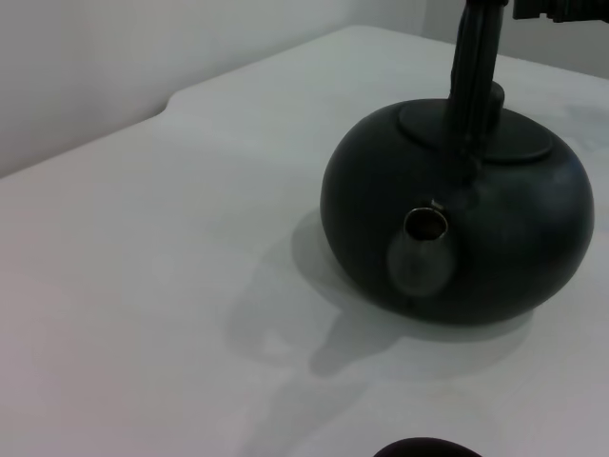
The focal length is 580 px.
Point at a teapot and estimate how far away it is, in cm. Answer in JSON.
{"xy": [476, 229], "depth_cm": 24.0}
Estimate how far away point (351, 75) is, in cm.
60.8
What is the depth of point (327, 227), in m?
0.29
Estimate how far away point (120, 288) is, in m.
0.29
